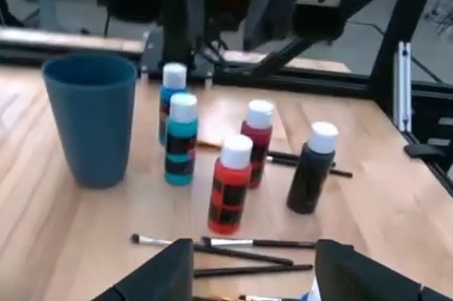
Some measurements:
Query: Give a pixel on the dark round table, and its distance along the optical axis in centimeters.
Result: I can't tell, because I don't see any dark round table.
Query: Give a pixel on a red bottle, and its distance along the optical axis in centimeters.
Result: (228, 188), 34.5 cm
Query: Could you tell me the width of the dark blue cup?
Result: My estimate is 7.0 cm.
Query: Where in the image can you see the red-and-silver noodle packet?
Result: I can't see the red-and-silver noodle packet here.
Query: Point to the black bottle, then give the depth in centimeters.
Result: (311, 169), 38.7 cm
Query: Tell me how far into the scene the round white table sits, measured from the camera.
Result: No round white table in view, so I can't say.
